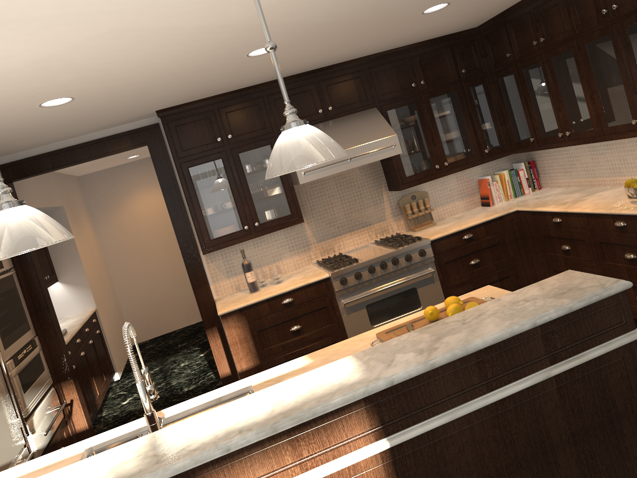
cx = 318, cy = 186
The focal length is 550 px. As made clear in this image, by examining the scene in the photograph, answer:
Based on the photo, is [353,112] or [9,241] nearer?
[9,241]

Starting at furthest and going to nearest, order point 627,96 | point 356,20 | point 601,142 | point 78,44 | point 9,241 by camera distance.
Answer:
point 601,142 > point 627,96 > point 356,20 > point 78,44 > point 9,241

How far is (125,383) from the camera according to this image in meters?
6.32

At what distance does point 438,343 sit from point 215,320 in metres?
3.32

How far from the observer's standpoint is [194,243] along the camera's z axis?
15.9 feet

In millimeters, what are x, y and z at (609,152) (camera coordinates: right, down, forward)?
(2378, -285, 4482)

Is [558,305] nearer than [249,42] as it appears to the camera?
Yes

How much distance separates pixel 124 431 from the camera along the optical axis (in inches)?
96.9

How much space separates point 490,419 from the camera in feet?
6.08

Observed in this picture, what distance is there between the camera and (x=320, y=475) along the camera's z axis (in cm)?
169

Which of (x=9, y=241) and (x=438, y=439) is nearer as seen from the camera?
(x=9, y=241)

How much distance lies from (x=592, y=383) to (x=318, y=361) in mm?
1174

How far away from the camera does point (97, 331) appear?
6263 millimetres

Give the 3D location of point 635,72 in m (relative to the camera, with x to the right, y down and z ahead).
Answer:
(2.11, -0.76, 3.65)

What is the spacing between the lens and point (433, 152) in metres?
5.07

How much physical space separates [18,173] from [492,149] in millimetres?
4202

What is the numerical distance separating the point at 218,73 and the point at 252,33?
33.5 inches

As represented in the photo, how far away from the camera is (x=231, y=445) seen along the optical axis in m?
1.63

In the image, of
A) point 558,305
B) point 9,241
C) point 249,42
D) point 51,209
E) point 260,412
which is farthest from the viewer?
point 51,209

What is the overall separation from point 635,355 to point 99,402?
16.7 feet

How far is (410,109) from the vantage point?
503 cm

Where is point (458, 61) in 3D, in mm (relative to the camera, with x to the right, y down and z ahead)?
(1308, -1171, 5143)

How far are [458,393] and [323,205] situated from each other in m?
3.37
